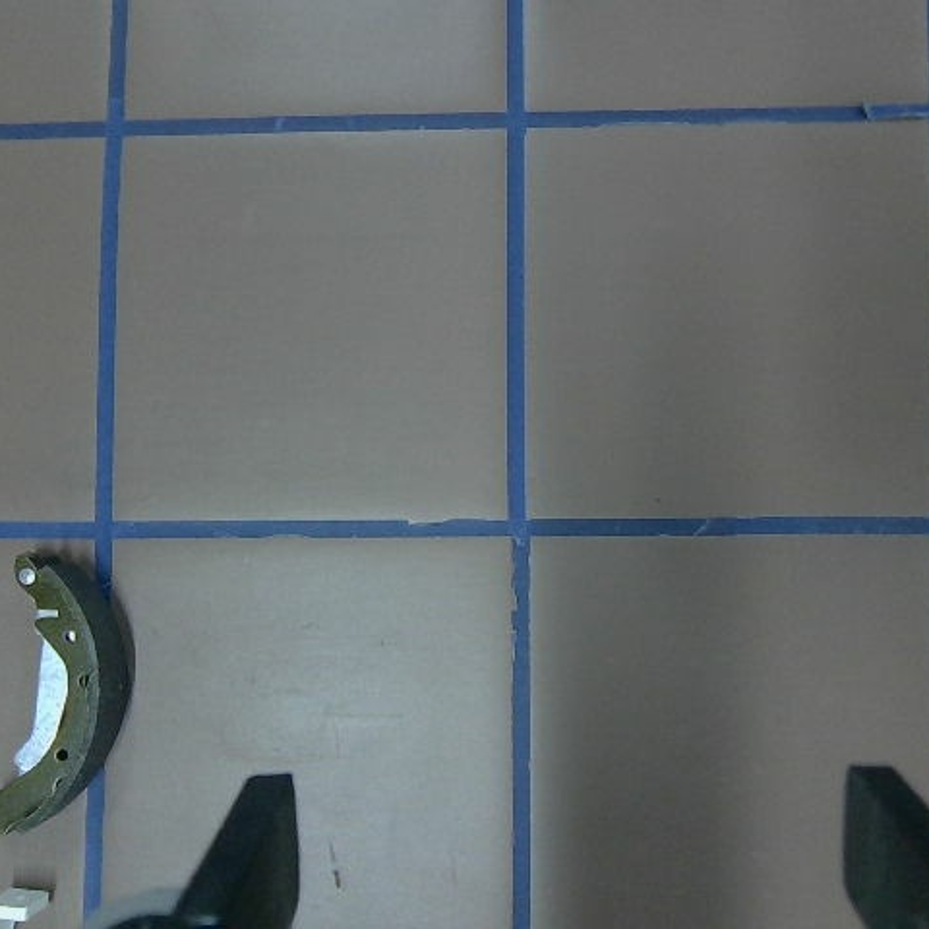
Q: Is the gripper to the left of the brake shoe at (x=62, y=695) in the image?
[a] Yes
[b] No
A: [b]
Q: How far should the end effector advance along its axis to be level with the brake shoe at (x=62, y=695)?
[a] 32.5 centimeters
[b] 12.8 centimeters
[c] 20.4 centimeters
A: [a]
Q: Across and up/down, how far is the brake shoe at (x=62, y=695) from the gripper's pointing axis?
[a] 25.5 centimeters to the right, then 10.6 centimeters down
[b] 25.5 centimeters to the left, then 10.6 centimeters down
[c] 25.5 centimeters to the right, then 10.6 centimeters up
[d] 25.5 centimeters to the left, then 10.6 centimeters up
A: [b]
